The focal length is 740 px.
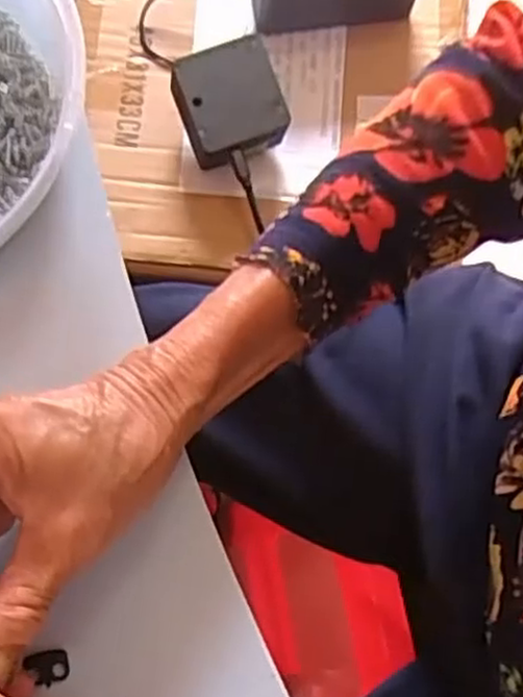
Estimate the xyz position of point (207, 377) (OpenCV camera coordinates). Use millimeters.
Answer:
(-20, 12, 267)

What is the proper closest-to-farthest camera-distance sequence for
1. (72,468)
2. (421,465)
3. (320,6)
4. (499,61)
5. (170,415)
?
(72,468)
(170,415)
(499,61)
(421,465)
(320,6)

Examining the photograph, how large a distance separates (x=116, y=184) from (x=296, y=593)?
68.6cm

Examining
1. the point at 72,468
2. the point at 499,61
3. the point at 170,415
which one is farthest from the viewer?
the point at 499,61

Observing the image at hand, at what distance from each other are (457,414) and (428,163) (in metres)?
0.174

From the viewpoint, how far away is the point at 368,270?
317mm

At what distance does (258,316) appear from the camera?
28.4 centimetres

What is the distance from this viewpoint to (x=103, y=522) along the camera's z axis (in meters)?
0.234

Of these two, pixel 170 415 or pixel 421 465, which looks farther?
pixel 421 465

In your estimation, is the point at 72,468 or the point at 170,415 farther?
the point at 170,415

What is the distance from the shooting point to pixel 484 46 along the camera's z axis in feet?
1.097

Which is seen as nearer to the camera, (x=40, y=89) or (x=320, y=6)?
(x=40, y=89)

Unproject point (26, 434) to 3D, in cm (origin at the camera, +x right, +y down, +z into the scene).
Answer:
(-7.6, 2.8, 22.8)

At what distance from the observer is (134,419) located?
247 millimetres

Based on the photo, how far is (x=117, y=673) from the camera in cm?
27.1

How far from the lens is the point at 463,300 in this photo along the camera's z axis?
1.596 feet

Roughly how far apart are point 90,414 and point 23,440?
0.084 ft

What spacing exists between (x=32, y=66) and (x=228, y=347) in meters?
0.169

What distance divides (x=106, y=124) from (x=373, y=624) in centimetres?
45.4

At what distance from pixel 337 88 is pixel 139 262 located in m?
0.233

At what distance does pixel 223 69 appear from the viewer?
24.16 inches

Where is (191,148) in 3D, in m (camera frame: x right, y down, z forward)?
(-0.062, -0.156, 0.631)

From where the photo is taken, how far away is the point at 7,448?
22.2 cm
